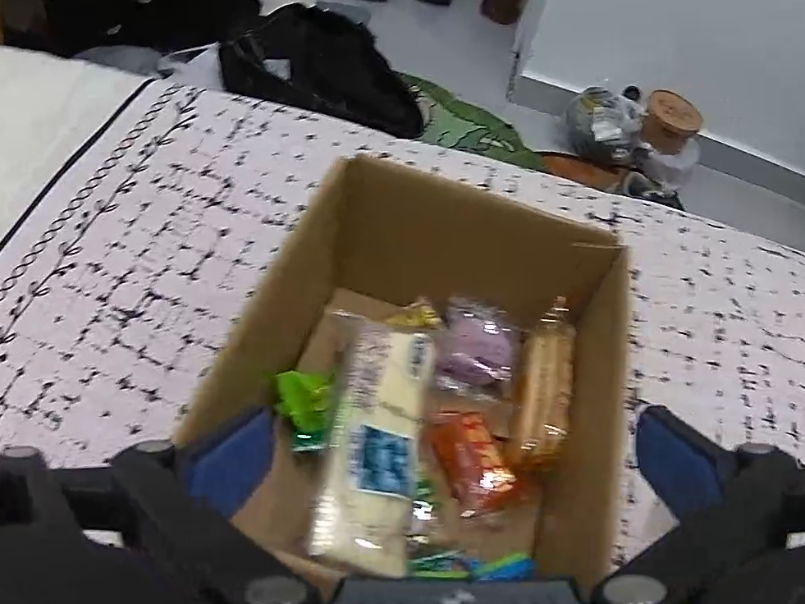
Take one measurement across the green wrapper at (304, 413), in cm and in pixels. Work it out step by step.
True span ≈ 3.9 cm
Opposite edges: (304, 372), (304, 453)
Span in the image = 453 - 372 = 81 px
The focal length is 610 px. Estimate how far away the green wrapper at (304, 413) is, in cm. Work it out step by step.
Depth = focal length × true span / span in the image = 610 × 3.9 / 81 = 29.4 cm
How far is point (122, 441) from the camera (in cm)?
26.8
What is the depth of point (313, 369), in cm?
31.9
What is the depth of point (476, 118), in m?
1.34
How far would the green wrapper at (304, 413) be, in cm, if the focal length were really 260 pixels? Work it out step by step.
Depth = focal length × true span / span in the image = 260 × 3.9 / 81 = 12.5 cm
